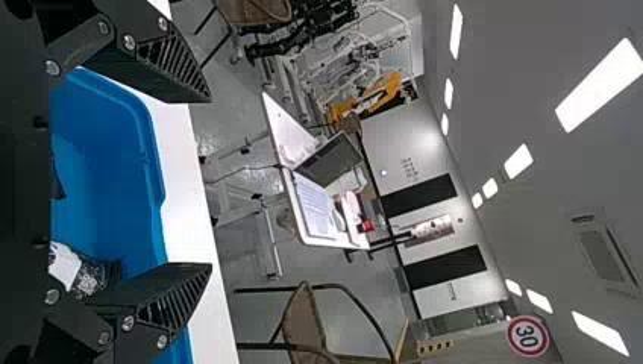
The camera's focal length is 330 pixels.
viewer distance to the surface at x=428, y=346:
7.19 m
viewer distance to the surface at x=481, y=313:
8.34 m
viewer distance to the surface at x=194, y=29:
2.51 m
